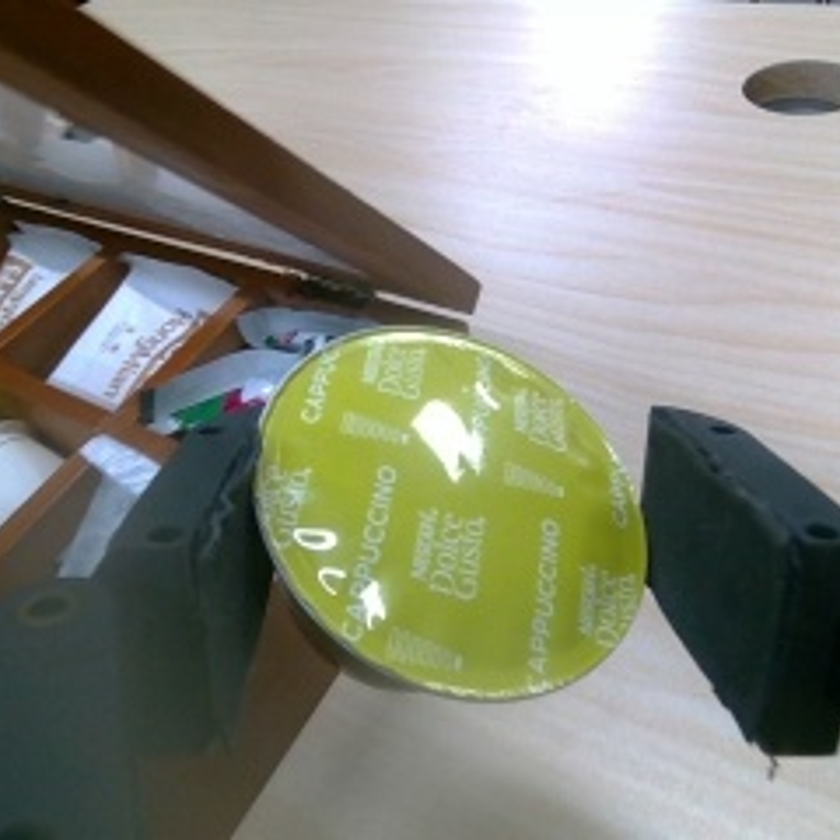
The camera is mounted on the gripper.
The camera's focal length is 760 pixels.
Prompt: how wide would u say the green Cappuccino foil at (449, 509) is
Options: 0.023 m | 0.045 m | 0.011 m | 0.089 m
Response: 0.045 m

